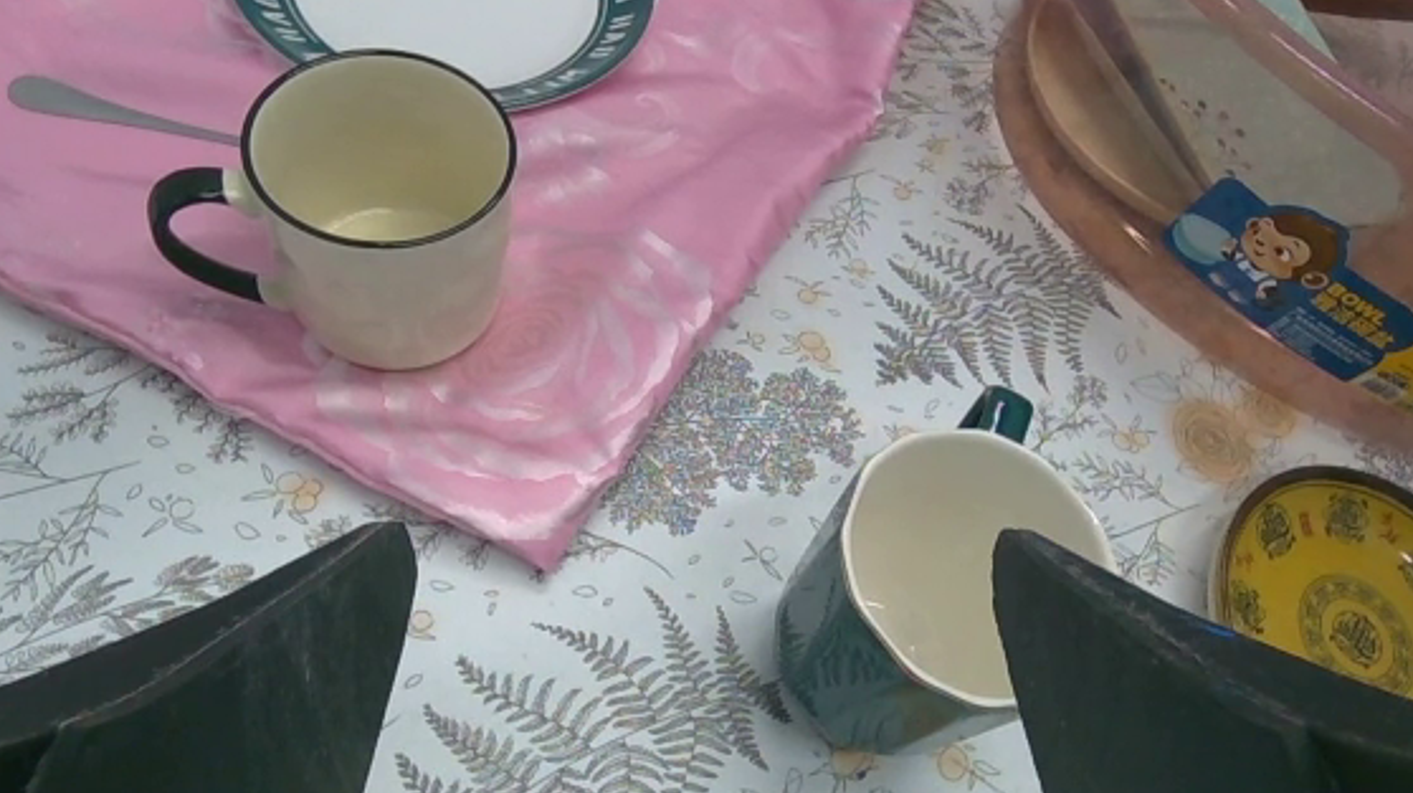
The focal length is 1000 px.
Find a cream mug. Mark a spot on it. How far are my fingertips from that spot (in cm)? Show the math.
Where the fingertips would meet: at (700, 553), depth ≈ 14.9 cm
Cream mug: at (378, 155), depth ≈ 37.8 cm
Forward = object depth - fingertip depth = 37.8 - 14.9 = 22.9 cm
Right of the fingertips ≈ -12.5 cm
Down from the fingertips ≈ -12.4 cm
Straight-line distance = sqrt(forward^2 + right^2 + down^2) = sqrt(22.9^2 + (-12.5)^2 + (-12.4)^2) = 28.9 cm
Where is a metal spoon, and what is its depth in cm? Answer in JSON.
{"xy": [46, 95], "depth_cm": 41.4}
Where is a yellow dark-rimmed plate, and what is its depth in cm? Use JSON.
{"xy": [1340, 568], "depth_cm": 42.6}
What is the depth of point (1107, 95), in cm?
45.9
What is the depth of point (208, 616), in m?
0.105
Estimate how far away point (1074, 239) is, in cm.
49.4
